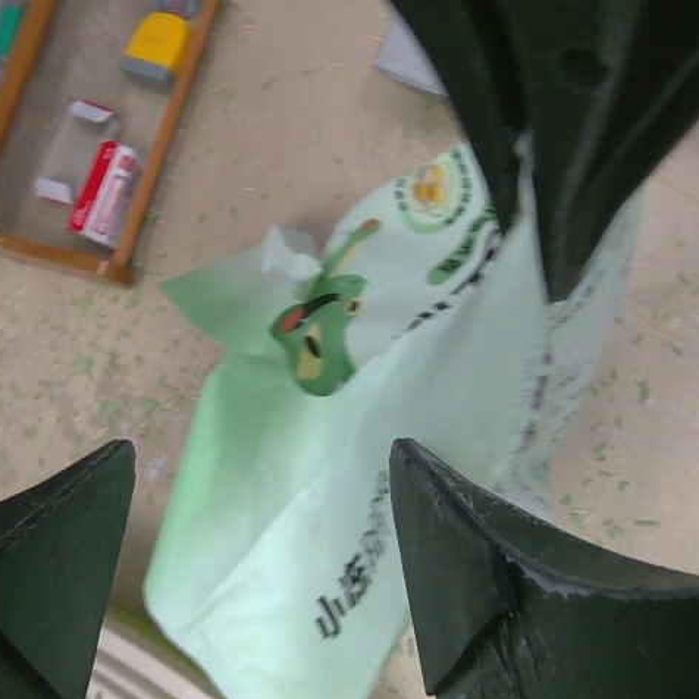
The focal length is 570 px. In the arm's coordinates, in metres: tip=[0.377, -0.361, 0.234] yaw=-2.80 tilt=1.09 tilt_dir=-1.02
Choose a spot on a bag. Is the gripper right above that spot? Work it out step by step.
Bag: at (276, 495)
Where the gripper would land: (326, 460)
Gap right in the image ~ -0.018 m
Gap up in the image ~ -0.012 m
Image right, in the arm's axes = (cos(yaw), sin(yaw)) = (cos(-2.80), sin(-2.80)) = (-0.942, -0.335)
Image up, in the arm's axes = (-sin(yaw), cos(yaw)) = (0.335, -0.942)
Move = gap right * image right + gap up * image up = -0.018 * (-0.942, -0.335) + (-0.012) * (0.335, -0.942) = (0.013, 0.017) m
New position = tip + move = (0.377, -0.361) + (0.013, 0.017) = (0.390, -0.344) m
Distance to move = sqrt(0.013**2 + 0.017**2) = 0.021 m
Lined up (within 0.02 m)? 0.021 >= 0.02, so no
